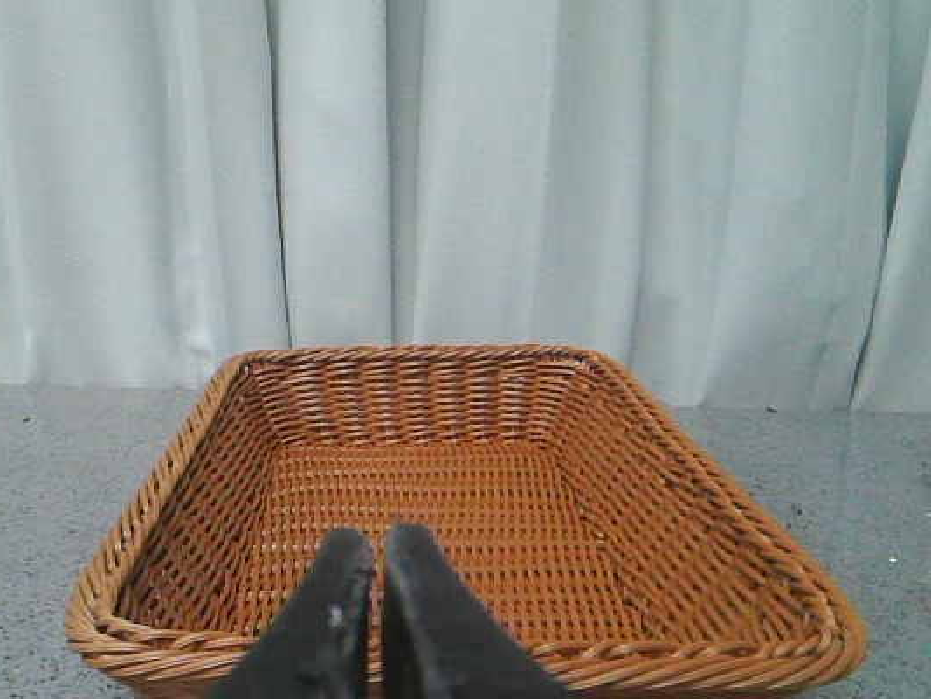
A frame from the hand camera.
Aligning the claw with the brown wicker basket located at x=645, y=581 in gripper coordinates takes 118 mm to the right and 134 mm down.
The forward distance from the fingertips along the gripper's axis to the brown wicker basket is 214 mm.
